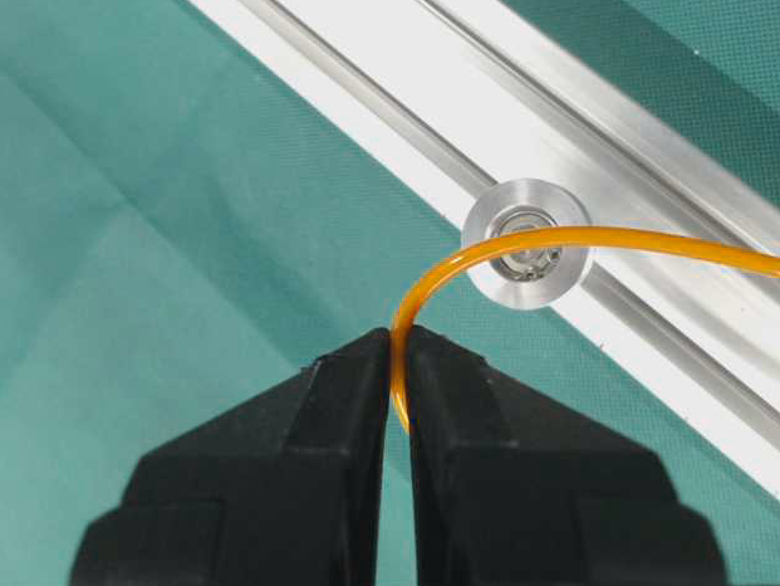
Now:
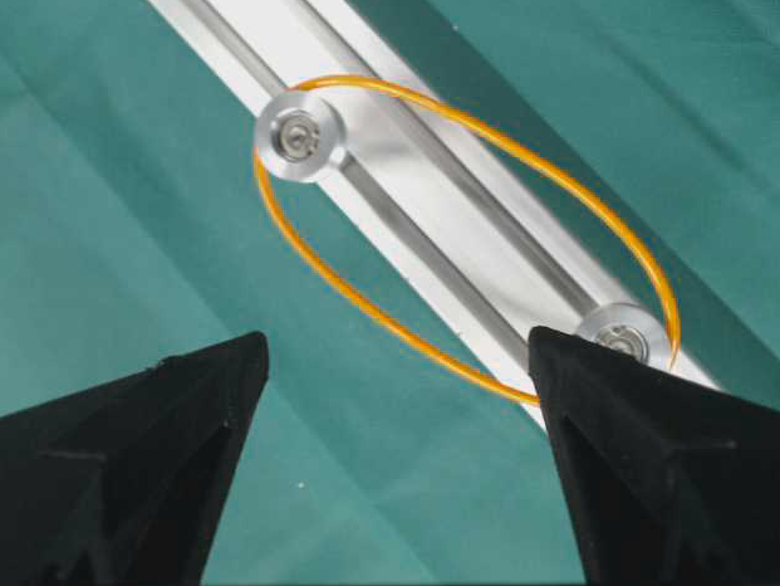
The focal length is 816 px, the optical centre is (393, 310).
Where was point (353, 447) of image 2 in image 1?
out of view
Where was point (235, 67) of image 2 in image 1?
[396, 146]
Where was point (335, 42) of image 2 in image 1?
[533, 94]
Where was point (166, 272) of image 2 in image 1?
hidden
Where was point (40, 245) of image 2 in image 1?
[163, 389]
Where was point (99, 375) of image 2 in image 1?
hidden
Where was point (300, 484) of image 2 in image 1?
out of view
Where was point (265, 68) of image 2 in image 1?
[435, 141]
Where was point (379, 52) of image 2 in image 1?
[601, 100]
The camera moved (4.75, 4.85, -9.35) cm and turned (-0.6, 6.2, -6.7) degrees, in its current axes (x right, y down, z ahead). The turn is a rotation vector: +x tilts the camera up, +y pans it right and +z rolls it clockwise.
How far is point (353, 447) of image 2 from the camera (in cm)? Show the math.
Match in image 1: out of view, so can't triangulate
Depth by eye ≈ 37.5 cm
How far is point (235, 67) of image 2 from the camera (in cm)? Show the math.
Match in image 1: (396, 146)
Lens distortion: small
Corrected for the turn = (396, 146) rotated by (0.6, -6.2, 6.7) degrees = (327, 133)
Shift in x = 327 - 235 = 92 px
Pixels from centre = 327 - 393 = -66 px
Depth = (focal length × move right - pixels from centre × move ahead) / shift = (816 × 4.75 - (-66) × (-9.35)) / 92 = (3876 - 617.1) / 92 = 3258.9 / 92 = 35.4 cm
